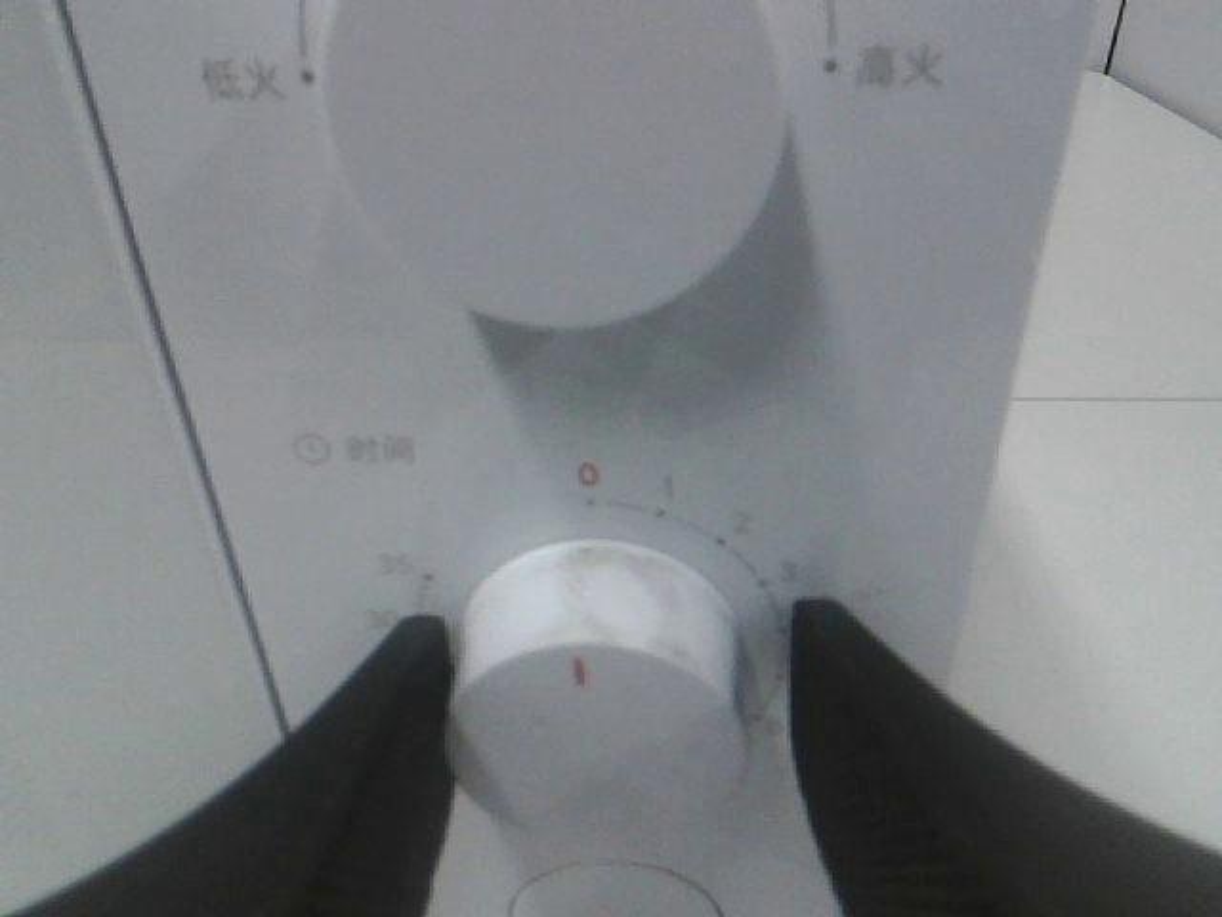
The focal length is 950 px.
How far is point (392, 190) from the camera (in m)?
0.080
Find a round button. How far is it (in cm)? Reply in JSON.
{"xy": [566, 157], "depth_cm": 7.8}
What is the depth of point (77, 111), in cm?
9.2
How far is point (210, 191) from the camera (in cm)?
9.6
